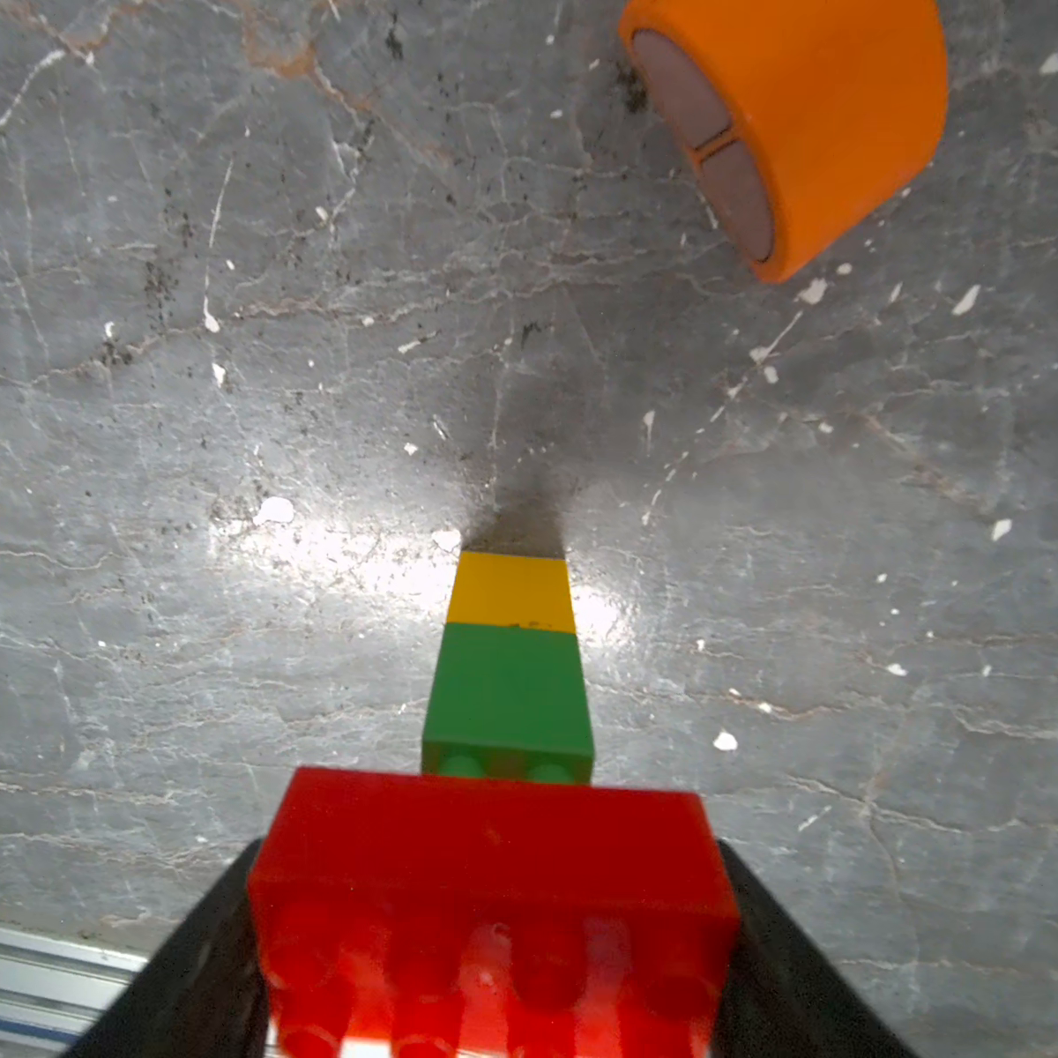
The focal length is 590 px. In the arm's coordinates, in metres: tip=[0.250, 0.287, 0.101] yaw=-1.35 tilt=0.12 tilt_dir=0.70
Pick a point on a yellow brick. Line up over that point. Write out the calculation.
Yellow brick: pixel (510, 592)
Where the gripper would land: (497, 868)
Offset right in the picture ~ 0.000 m
Offset up in the picture ~ 0.012 m
Picture right, in the arm's axes = (cos(yaw), sin(yaw)) = (cos(-1.35), sin(-1.35)) = (0.219, -0.976)
Picture up, in the arm's axes = (-sin(yaw), cos(yaw)) = (0.976, 0.219)
Move = offset right * picture right + offset up * picture up = 0.000 * (0.219, -0.976) + 0.012 * (0.976, 0.219) = (0.012, 0.003) m
Target = tip + move = (0.250, 0.287) + (0.012, 0.003) = (0.262, 0.290) m
Length of the move = sqrt(0.012**2 + 0.003**2) = 0.012 m
Lined up before the move (within 0.02 m)? 0.012 < 0.02, so yes
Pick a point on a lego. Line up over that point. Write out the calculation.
Lego: pixel (516, 920)
Where the gripper would land: (497, 868)
Offset right in the picture ~ 0.003 m
Offset up in the picture ~ 0.010 m, after correcting for the viewing angle (in raw pixels, the point is below the landing spot)
Picture right, in the arm's axes = (cos(yaw), sin(yaw)) = (cos(-1.35), sin(-1.35)) = (0.219, -0.976)
Picture up, in the arm's axes = (-sin(yaw), cos(yaw)) = (0.976, 0.219)
Move = offset right * picture right + offset up * picture up = 0.003 * (0.219, -0.976) + 0.010 * (0.976, 0.219) = (0.010, -0.001) m
Target = tip + move = (0.250, 0.287) + (0.010, -0.001) = (0.260, 0.286) m
Length of the move = sqrt(0.010**2 + (-0.001)**2) = 0.010 m
Lined up before the move (within 0.02 m)? 0.010 < 0.02, so yes
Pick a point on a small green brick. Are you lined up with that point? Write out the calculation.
Small green brick: pixel (510, 703)
Where the gripper would land: (497, 868)
Offset right in the picture ~ 0.001 m
Offset up in the picture ~ 0.009 m
Picture right, in the arm's axes = (cos(yaw), sin(yaw)) = (cos(-1.35), sin(-1.35)) = (0.219, -0.976)
Picture up, in the arm's axes = (-sin(yaw), cos(yaw)) = (0.976, 0.219)
Move = offset right * picture right + offset up * picture up = 0.001 * (0.219, -0.976) + 0.009 * (0.976, 0.219) = (0.009, 0.001) m
Target = tip + move = (0.250, 0.287) + (0.009, 0.001) = (0.259, 0.288) m
Length of the move = sqrt(0.009**2 + 0.001**2) = 0.009 m
Lined up (within 0.02 m)? 0.009 < 0.02, so yes
